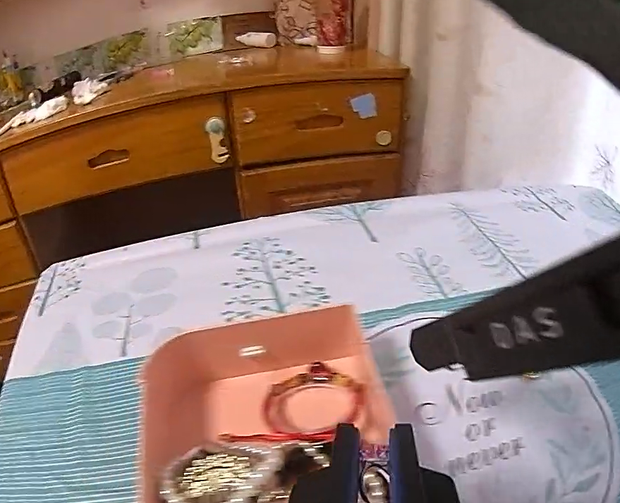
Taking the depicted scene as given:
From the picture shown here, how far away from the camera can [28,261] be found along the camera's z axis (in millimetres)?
856

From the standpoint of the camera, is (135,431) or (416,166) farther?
(416,166)

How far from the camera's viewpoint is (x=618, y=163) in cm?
45.7

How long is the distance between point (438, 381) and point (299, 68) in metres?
0.718

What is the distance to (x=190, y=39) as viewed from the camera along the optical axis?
1.169 meters

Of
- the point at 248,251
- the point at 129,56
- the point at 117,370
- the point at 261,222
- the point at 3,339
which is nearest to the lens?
the point at 117,370

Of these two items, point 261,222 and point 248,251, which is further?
point 261,222

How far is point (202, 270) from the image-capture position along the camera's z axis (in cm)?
38.8

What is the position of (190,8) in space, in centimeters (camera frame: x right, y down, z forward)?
(-37.8, -73.3, 111.6)

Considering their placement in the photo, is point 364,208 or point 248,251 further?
point 364,208

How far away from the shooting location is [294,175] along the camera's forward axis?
886 millimetres

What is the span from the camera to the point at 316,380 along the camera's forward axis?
0.272 metres

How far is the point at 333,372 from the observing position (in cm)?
27.0

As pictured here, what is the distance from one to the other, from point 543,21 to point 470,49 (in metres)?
0.581

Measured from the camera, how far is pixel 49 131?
0.718m

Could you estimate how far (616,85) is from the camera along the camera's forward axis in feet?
0.208

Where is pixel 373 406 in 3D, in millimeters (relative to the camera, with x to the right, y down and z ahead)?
(34, 86, 229)

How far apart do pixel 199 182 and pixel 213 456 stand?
730mm

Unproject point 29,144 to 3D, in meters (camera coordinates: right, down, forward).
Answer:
(-0.571, -0.234, 0.724)

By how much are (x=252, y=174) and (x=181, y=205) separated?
6.42 inches

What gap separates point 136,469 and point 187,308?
0.146m

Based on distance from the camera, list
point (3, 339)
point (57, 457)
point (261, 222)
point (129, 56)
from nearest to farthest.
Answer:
point (57, 457) < point (261, 222) < point (3, 339) < point (129, 56)

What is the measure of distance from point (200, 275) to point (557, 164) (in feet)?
1.715
